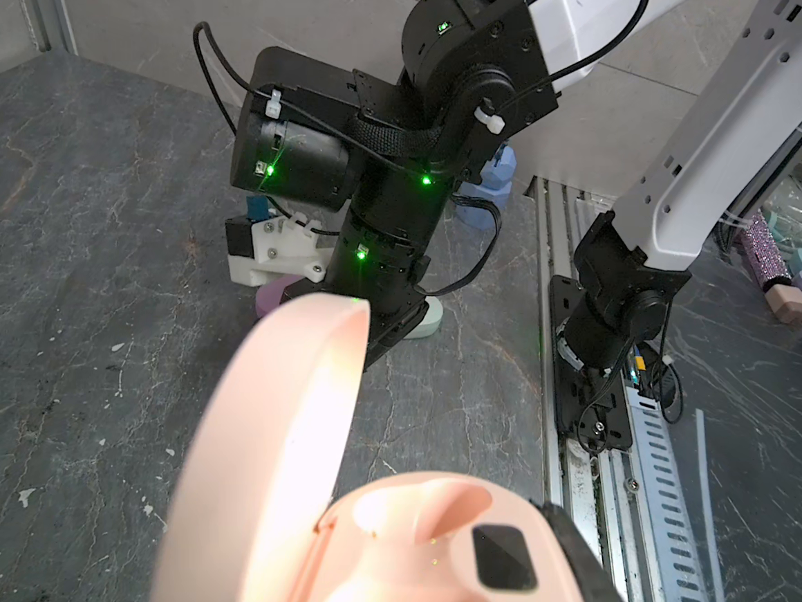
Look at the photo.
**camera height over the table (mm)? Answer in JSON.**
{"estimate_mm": 353}

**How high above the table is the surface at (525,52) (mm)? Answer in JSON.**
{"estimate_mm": 283}

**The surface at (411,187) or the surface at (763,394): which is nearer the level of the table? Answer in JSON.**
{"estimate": "surface at (763,394)"}

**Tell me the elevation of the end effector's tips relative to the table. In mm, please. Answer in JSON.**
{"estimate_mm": 254}

